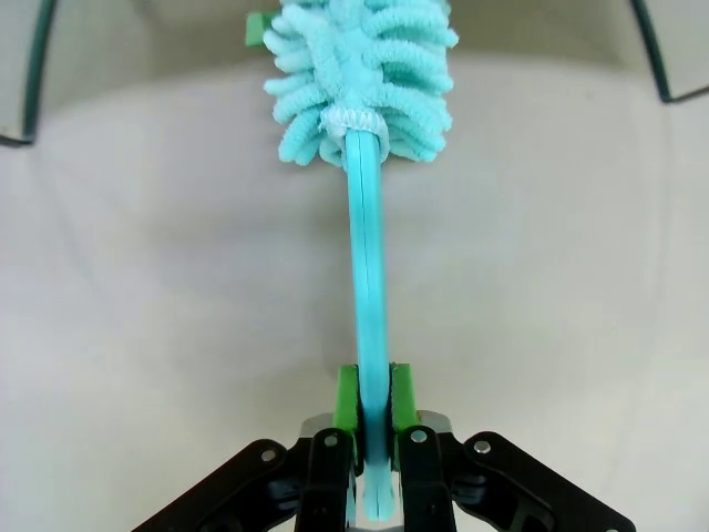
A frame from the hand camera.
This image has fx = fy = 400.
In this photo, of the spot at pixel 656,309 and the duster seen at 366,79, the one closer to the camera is the duster seen at 366,79.
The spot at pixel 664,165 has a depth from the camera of 0.196 metres.
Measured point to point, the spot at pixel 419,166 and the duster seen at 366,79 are 0.070 metres apart.
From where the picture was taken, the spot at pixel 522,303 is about 0.197 metres away.
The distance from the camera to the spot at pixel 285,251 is 0.187 metres.
